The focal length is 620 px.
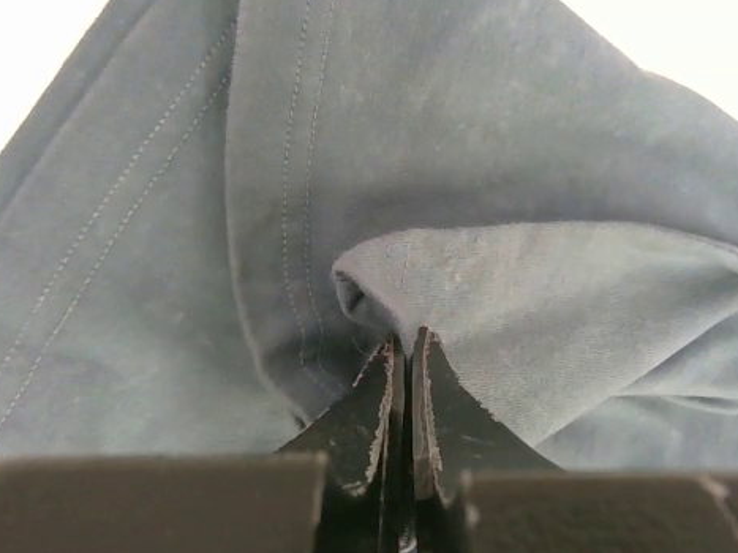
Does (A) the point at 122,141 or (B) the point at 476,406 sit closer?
(B) the point at 476,406

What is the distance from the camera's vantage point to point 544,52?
163 mm

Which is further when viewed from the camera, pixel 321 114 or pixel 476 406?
pixel 321 114

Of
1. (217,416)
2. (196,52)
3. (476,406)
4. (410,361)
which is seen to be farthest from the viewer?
(217,416)

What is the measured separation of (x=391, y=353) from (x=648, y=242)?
0.330 ft

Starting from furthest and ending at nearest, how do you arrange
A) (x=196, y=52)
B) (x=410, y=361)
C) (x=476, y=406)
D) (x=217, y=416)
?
(x=217, y=416) > (x=196, y=52) > (x=410, y=361) > (x=476, y=406)

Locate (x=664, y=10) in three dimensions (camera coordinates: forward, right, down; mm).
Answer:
(181, 90, -82)

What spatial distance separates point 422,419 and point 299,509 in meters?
0.061

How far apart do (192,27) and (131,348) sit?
7.9cm

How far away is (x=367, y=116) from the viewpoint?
15.9cm

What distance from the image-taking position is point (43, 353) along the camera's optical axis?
0.507ft

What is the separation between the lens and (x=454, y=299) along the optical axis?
17.2 centimetres

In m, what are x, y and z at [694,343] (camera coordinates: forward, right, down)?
(0.200, 0.110, 0.023)

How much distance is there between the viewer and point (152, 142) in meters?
0.150

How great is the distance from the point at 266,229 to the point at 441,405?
78 mm

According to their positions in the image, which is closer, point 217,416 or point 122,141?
point 122,141

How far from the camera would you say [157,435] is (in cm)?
16.9

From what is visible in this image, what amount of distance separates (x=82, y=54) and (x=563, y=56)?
4.71 inches

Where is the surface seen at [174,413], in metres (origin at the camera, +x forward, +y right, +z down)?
(0.169, -0.051, 0.036)

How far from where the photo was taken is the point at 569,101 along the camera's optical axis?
169 millimetres

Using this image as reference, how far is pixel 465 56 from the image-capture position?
0.159m

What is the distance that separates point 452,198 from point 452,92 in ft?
0.094

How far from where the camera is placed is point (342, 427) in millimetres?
91
